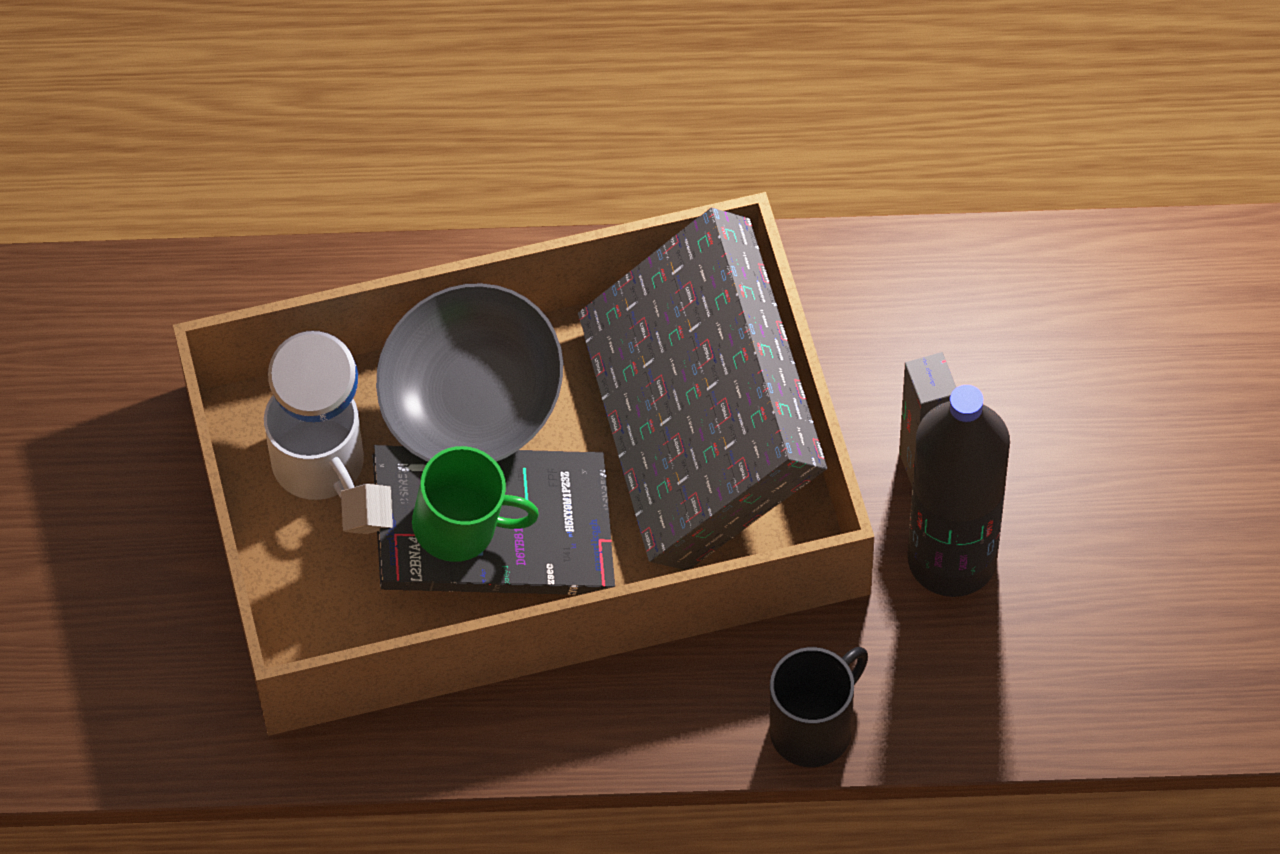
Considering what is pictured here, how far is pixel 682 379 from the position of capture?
439.8cm

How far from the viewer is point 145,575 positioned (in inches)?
174.49

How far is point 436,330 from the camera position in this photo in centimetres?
445.2

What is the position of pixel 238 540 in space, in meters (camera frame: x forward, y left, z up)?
(4.446, 0.394, -0.111)

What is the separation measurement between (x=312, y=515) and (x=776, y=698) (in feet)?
1.723

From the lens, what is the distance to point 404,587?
4331 millimetres

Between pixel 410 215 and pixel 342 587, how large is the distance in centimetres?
115.9

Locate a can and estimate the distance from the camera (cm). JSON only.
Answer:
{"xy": [313, 376], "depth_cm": 439.6}

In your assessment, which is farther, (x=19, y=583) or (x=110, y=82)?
(x=110, y=82)

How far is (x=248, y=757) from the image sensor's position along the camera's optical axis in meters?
4.334

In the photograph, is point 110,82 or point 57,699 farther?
point 110,82

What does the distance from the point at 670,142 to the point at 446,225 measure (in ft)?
0.971

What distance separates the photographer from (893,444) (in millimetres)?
4489

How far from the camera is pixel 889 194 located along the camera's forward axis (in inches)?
216.68

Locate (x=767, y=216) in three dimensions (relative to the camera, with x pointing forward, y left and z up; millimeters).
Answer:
(4481, -126, 208)

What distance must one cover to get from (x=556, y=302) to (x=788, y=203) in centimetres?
99.0

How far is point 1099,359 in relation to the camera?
453.2 cm

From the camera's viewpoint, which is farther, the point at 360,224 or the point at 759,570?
the point at 360,224

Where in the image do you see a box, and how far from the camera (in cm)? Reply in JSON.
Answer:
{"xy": [701, 390], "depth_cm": 437.6}
